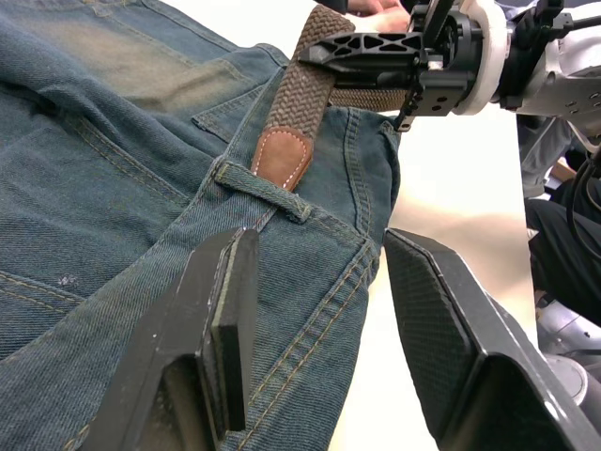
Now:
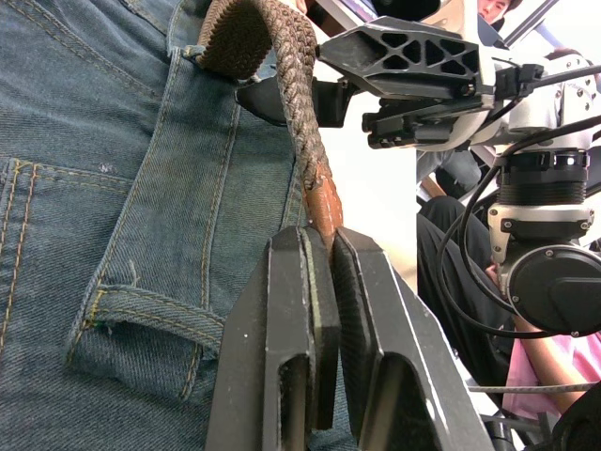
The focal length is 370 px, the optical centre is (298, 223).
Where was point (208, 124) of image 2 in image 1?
hidden
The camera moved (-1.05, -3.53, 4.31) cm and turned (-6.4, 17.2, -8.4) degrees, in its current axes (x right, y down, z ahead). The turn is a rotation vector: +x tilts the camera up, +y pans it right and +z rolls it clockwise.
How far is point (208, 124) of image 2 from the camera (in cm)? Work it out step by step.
Match in image 1: hidden, so can't triangulate
Depth by eye ~ 21.0 cm
